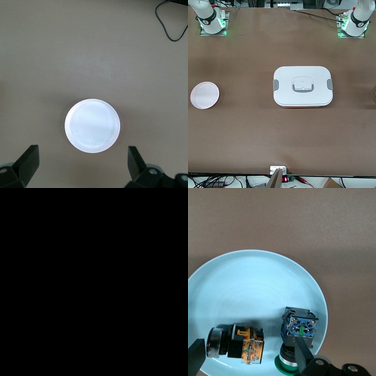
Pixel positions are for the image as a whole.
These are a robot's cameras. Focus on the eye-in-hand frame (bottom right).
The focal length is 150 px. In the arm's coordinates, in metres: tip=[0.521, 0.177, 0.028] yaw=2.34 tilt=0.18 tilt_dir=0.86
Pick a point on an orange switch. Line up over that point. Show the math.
Orange switch: pixel (236, 345)
Spot straight below the gripper: (252, 321)
Offset right in the image ≈ -0.017 m
Offset up in the image ≈ -0.012 m
Image right, in the arm's axes = (cos(yaw), sin(yaw)) = (cos(2.34), sin(2.34)) = (-0.696, 0.718)
Image up, in the arm's axes = (-sin(yaw), cos(yaw)) = (-0.718, -0.696)
Move = offset right × image right + offset up × image up = -0.017 × (-0.696, 0.718) + (-0.012) × (-0.718, -0.696) = (0.020, -0.004) m
Target = tip + move = (0.521, 0.177) + (0.020, -0.004) = (0.541, 0.173) m
Length of the move = √(0.020² + (-0.004)²) = 0.02040 m
Lined up already (within 0.02 m)? 0.02040 ≥ 0.02, so no
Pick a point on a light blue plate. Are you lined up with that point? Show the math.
Light blue plate: pixel (247, 282)
Spot straight below the gripper: (252, 321)
Offset right in the image ≈ -0.003 m
Offset up in the image ≈ 0.054 m
Image right, in the arm's axes = (cos(yaw), sin(yaw)) = (cos(2.34), sin(2.34)) = (-0.696, 0.718)
Image up, in the arm's axes = (-sin(yaw), cos(yaw)) = (-0.718, -0.696)
Move = offset right × image right + offset up × image up = -0.003 × (-0.696, 0.718) + 0.054 × (-0.718, -0.696) = (-0.037, -0.040) m
Target = tip + move = (0.521, 0.177) + (-0.037, -0.040) = (0.484, 0.137) m
Length of the move = √((-0.037)² + (-0.040)²) = 0.054 m
Lined up (within 0.02 m)? 0.054 ≥ 0.02, so no
